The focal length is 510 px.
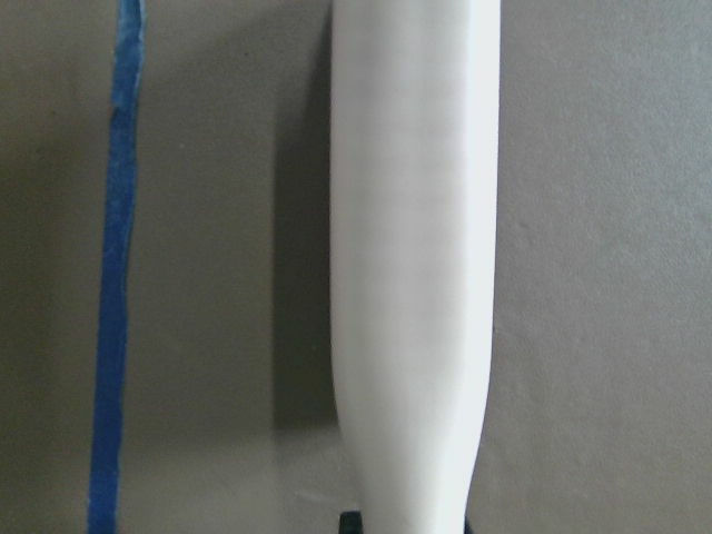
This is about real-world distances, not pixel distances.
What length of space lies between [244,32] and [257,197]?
2.22 inches

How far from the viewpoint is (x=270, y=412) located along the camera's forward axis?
0.18 meters

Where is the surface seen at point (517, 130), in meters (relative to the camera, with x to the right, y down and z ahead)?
(0.056, -0.047, 0.181)

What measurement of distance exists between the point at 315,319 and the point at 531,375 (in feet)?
0.26

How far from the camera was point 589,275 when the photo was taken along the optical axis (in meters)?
0.18

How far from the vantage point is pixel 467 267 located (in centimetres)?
10.7

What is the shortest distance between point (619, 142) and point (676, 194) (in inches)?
1.10

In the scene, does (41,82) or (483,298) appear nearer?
(483,298)

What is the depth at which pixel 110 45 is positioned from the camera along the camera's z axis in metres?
0.17

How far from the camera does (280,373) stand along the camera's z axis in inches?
7.06

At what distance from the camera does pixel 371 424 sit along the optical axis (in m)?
0.10

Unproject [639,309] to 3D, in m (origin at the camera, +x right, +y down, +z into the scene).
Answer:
(0.101, 0.016, 0.184)

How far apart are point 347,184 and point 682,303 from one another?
0.14 meters

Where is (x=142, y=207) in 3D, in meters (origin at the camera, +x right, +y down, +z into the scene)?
(-0.073, -0.020, 0.176)

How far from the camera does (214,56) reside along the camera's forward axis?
17.6 centimetres

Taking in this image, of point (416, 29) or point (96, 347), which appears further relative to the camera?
point (96, 347)

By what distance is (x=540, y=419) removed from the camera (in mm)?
183

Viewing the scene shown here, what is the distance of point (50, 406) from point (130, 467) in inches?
1.36

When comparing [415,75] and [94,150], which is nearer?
[415,75]

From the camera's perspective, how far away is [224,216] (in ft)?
0.58

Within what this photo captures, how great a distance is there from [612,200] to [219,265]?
5.52 inches
